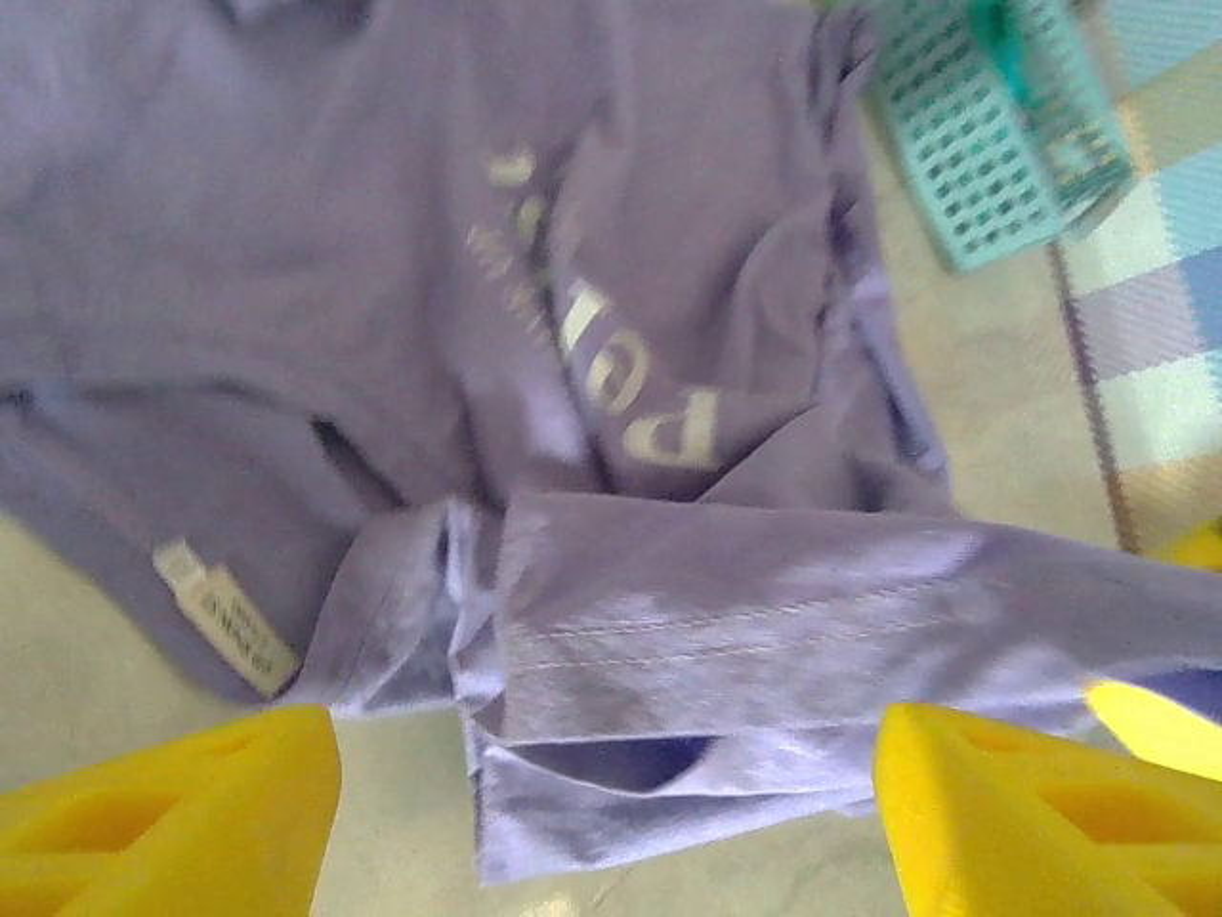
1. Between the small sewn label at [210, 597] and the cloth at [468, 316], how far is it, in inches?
My estimate is 5in.
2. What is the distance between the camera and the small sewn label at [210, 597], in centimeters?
Around 22cm.
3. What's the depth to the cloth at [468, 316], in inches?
About 11in.
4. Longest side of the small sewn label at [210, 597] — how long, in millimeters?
Probably 53mm.
